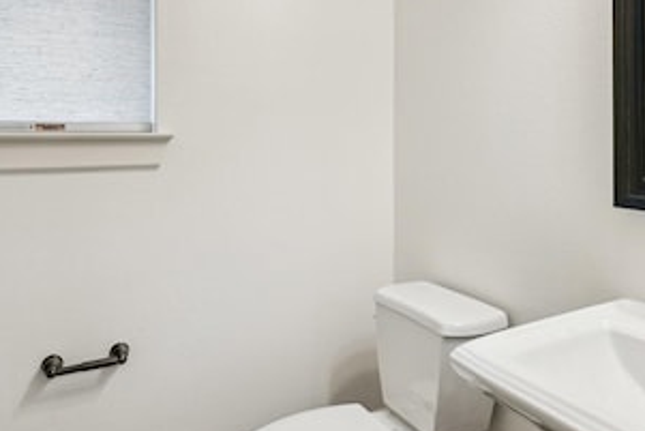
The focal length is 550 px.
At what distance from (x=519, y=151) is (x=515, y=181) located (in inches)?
3.3

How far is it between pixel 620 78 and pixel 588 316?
0.50 metres

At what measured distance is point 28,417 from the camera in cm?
166

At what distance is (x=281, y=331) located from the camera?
1931 mm

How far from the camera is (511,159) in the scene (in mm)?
1458

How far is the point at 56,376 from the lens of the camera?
1.65 meters

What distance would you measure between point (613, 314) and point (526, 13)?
2.55 ft

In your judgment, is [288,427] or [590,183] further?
[288,427]

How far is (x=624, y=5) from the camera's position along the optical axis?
1.03 metres

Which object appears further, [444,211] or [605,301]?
[444,211]

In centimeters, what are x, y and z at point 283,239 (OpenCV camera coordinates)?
(-11, 6, 189)

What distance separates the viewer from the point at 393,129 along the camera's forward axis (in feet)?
6.58

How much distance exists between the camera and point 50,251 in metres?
1.62

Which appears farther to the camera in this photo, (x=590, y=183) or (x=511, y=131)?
(x=511, y=131)

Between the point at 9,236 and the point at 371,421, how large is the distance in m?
1.05

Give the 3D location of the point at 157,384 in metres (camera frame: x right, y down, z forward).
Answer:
(-0.45, 0.47, 1.78)

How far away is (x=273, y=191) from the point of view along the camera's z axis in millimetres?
1855

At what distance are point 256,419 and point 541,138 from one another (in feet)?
4.14

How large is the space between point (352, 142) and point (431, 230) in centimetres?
42

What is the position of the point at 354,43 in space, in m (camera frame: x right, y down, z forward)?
(0.12, -0.61, 1.89)

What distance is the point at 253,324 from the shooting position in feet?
6.20

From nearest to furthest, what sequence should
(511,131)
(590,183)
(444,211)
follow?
(590,183), (511,131), (444,211)

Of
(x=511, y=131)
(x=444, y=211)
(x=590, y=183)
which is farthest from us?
(x=444, y=211)
